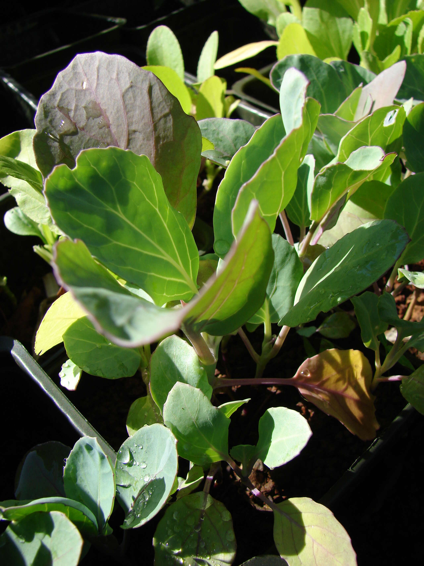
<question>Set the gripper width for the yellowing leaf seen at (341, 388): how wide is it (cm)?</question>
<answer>2.2</answer>
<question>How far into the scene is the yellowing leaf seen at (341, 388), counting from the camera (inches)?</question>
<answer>7.5</answer>
